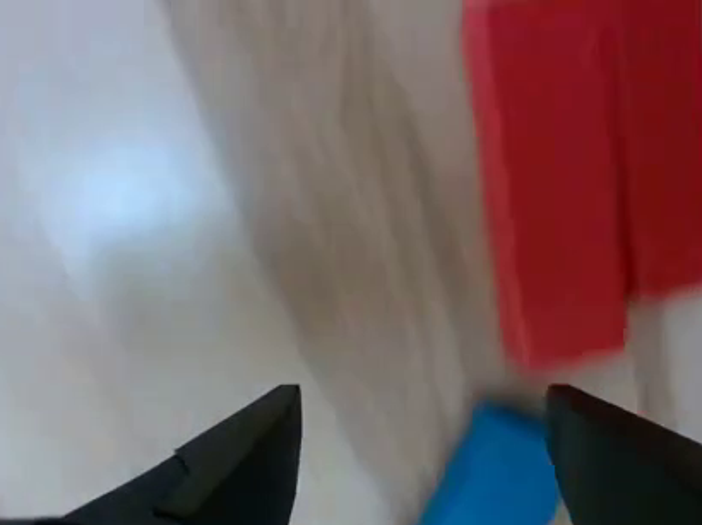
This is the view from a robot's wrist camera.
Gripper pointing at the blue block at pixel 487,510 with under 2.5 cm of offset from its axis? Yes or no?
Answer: No
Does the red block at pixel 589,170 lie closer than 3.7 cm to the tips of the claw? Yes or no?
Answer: No
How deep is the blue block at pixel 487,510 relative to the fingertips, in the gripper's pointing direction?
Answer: Around 3.0 cm
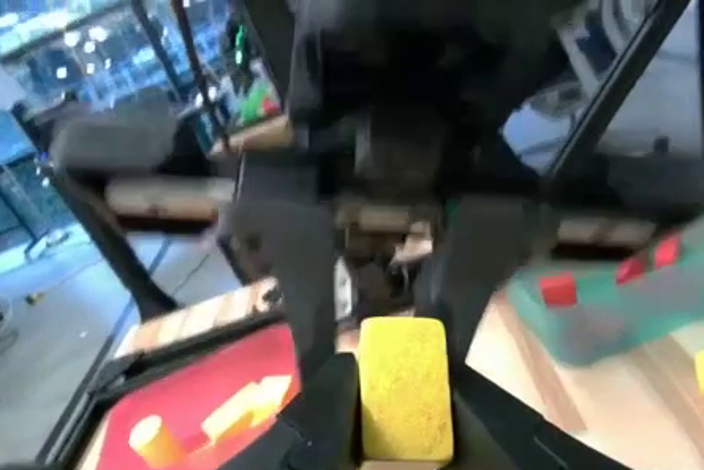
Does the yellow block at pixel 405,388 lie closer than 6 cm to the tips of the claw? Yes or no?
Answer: Yes
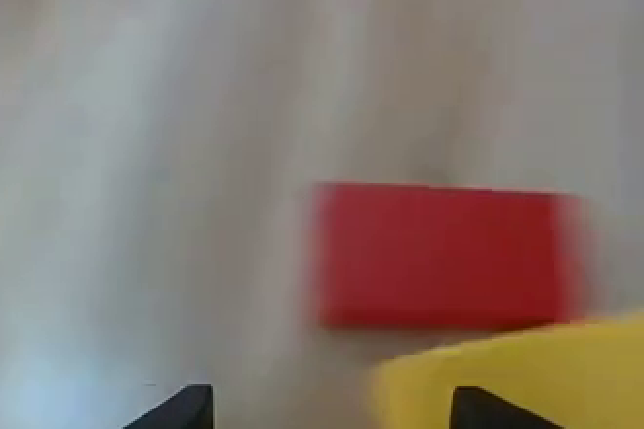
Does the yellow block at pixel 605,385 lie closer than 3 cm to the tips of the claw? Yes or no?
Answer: No
